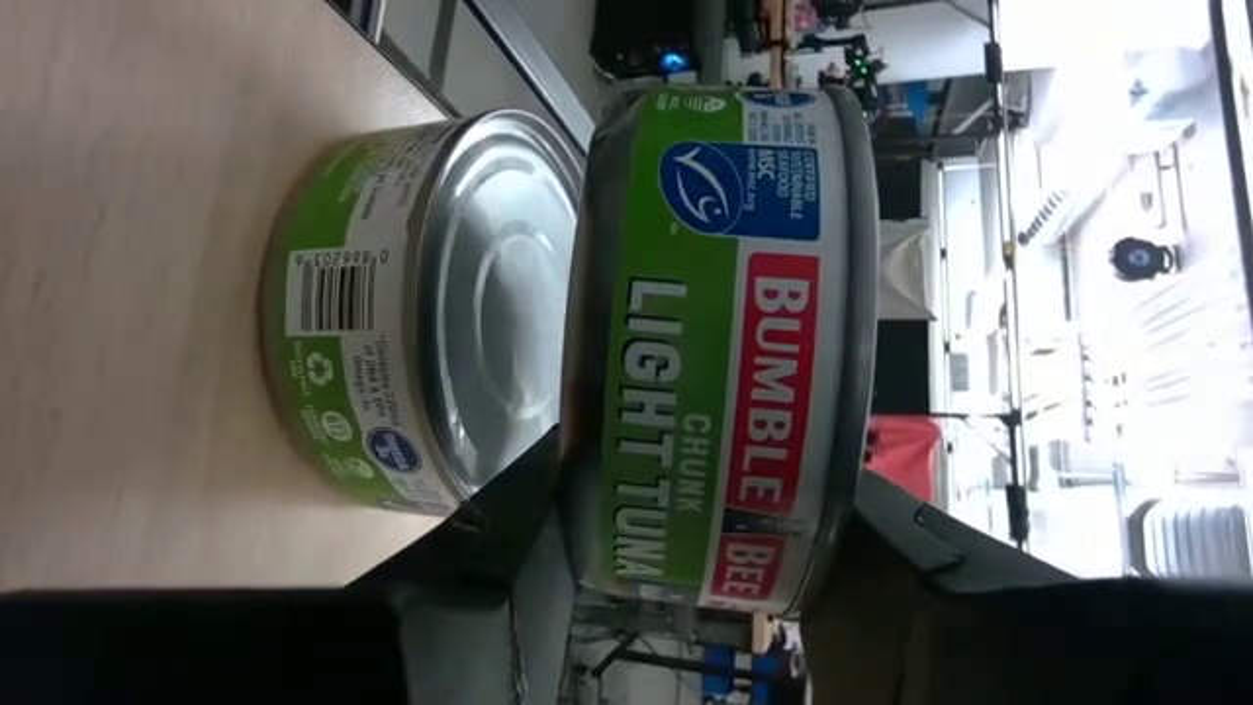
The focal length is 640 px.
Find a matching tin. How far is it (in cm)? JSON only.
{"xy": [392, 322], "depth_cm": 9.8}
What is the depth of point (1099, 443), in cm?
352.1
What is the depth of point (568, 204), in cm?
14.7
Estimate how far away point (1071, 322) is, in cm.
368.4
